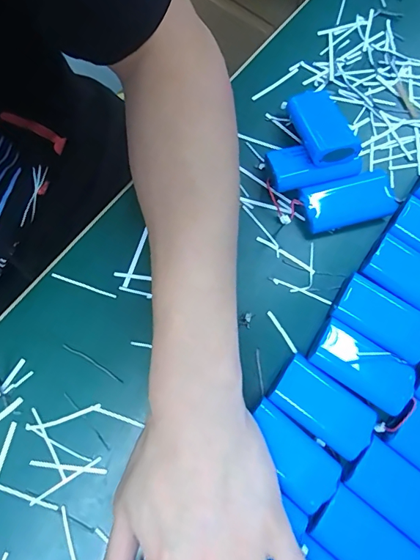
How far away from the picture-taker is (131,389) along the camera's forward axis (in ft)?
1.027

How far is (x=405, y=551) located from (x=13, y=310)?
0.303 meters

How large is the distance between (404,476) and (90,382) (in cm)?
21.8

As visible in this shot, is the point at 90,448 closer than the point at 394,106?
Yes

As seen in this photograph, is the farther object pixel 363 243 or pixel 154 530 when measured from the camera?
pixel 363 243

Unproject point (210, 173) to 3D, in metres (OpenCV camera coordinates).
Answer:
(0.000, -0.071, 0.275)

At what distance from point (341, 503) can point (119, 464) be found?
0.146 m

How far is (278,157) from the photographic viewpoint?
0.326 meters

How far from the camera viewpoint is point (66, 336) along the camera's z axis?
0.318 meters

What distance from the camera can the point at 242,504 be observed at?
25.7 cm

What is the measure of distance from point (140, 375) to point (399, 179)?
0.838ft

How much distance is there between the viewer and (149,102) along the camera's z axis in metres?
0.275

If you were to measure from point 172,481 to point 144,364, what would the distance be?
0.084 m

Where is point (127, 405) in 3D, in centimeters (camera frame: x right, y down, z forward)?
(-5.7, 8.4, 31.1)

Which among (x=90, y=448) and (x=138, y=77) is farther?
(x=90, y=448)

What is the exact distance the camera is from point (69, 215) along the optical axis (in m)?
0.436

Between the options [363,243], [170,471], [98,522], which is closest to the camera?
[170,471]

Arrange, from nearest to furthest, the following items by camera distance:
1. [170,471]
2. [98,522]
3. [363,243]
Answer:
[170,471] → [98,522] → [363,243]

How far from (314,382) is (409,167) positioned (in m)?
0.191

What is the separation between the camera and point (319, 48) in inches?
14.20

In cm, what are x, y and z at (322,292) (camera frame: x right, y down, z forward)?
(8.4, 0.7, 32.7)

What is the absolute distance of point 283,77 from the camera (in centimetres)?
35.3

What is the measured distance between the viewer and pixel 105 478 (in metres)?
0.305
